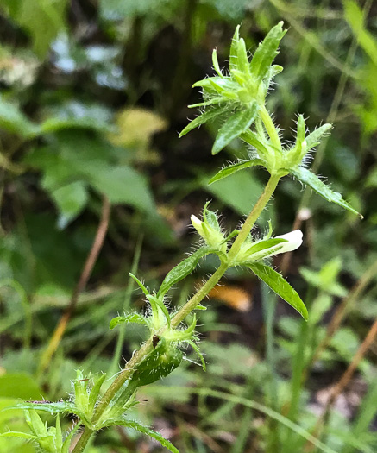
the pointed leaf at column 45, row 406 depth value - 119 mm
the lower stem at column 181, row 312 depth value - 120 mm
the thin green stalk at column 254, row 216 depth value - 117 mm
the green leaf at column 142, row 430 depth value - 120 mm
